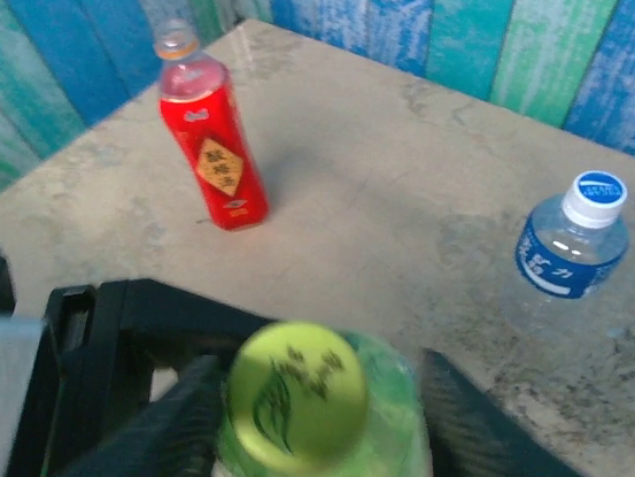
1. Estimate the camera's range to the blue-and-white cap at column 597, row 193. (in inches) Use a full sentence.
From the lens, the blue-and-white cap at column 597, row 193 is about 10.6 in away.
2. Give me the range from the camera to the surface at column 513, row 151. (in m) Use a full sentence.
The surface at column 513, row 151 appears at a camera distance of 0.505 m.
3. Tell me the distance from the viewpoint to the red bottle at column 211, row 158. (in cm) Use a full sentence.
The red bottle at column 211, row 158 is at a depth of 39.2 cm.
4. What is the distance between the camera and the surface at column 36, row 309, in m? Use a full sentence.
The surface at column 36, row 309 has a depth from the camera of 0.453 m.
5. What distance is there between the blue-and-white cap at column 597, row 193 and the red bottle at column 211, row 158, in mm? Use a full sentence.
The 3D distance between the blue-and-white cap at column 597, row 193 and the red bottle at column 211, row 158 comes to 292 mm.
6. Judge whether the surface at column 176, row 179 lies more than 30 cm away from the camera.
yes
